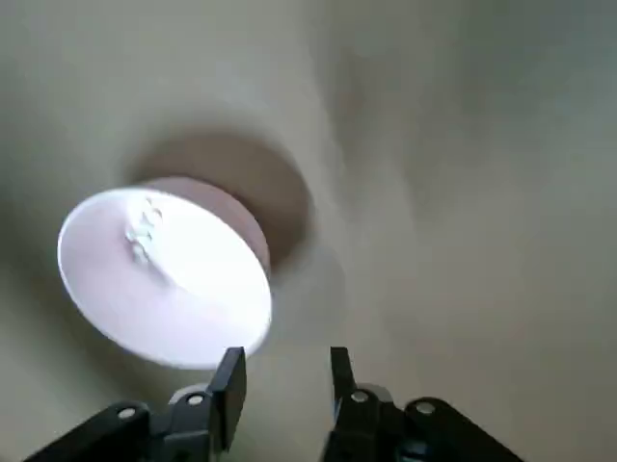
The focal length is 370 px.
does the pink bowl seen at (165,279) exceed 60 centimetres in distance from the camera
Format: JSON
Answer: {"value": false}
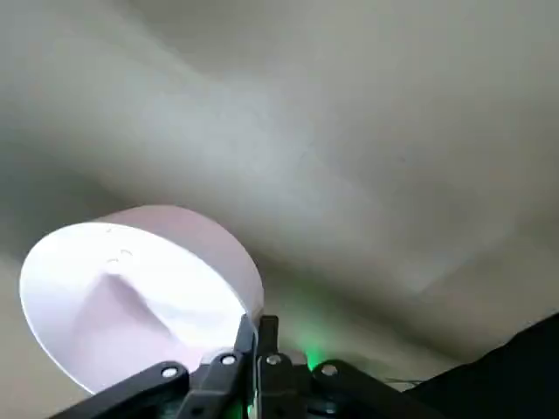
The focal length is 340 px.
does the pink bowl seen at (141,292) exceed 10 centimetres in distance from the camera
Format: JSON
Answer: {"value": true}
